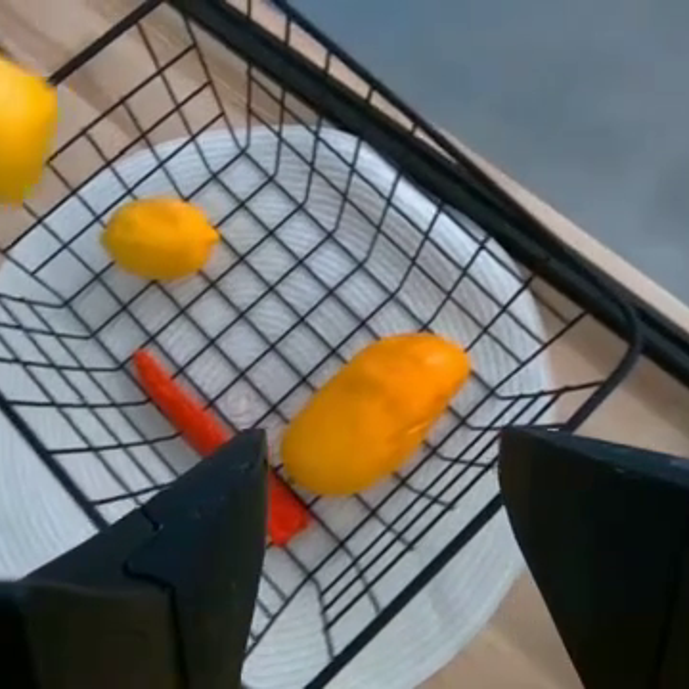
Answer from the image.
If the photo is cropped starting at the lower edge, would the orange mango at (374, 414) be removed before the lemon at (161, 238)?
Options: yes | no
yes
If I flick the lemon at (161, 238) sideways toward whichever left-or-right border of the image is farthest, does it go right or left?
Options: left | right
right
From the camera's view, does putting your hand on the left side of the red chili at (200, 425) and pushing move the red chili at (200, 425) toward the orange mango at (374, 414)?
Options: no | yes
yes
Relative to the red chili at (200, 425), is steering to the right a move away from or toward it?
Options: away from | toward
away from
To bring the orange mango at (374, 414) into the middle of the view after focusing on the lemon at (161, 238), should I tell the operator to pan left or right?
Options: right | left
right
